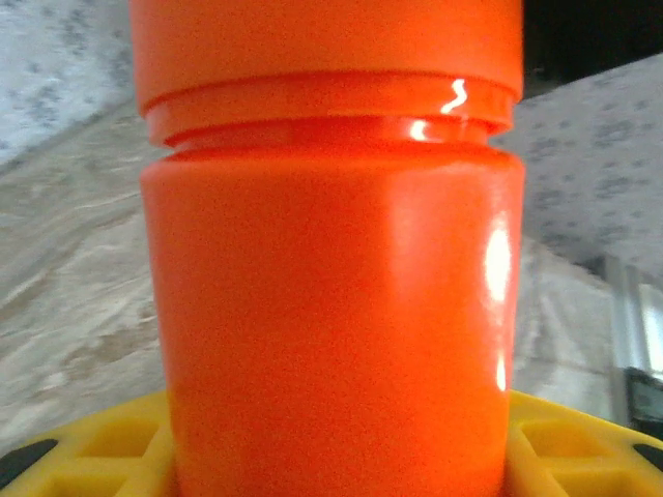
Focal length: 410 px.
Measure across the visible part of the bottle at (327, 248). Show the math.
True size: about 5.0 cm
Endpoints: (149, 248), (519, 248)
Size in pixels = 519 - 149 = 370 px
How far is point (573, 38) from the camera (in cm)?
9.5
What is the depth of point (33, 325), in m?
0.341
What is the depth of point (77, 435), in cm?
6.3
